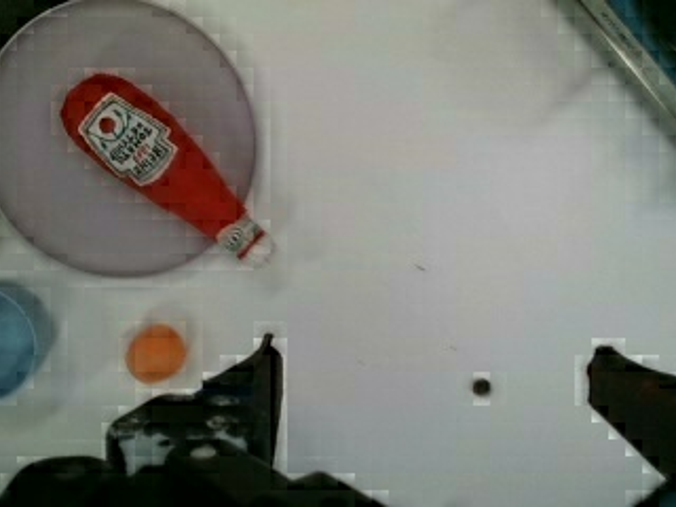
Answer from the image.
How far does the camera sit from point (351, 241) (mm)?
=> Roughly 593 millimetres from the viewpoint.
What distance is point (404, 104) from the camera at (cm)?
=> The camera is 60.6 centimetres from point (404, 104).
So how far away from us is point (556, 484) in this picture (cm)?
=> Roughly 58.0 centimetres.
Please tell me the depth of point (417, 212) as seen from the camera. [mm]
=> It's about 600 millimetres away.
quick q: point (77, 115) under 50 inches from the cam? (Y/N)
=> Y
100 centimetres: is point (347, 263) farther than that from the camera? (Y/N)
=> N
